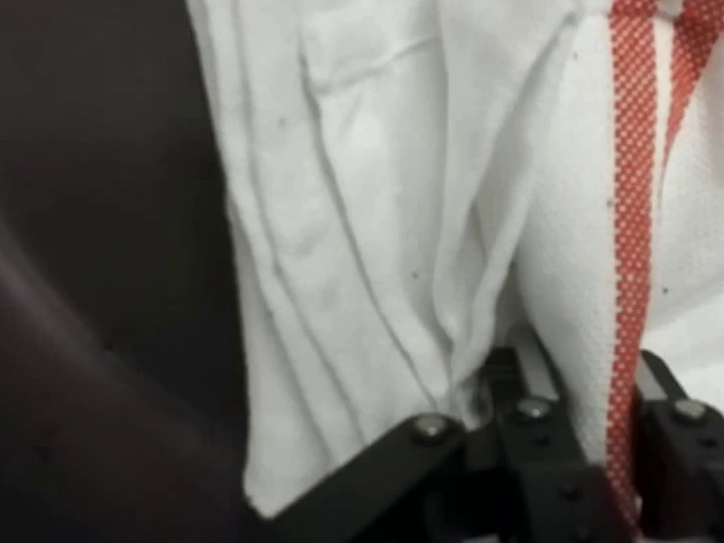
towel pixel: (551, 189)
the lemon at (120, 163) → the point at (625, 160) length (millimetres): not visible
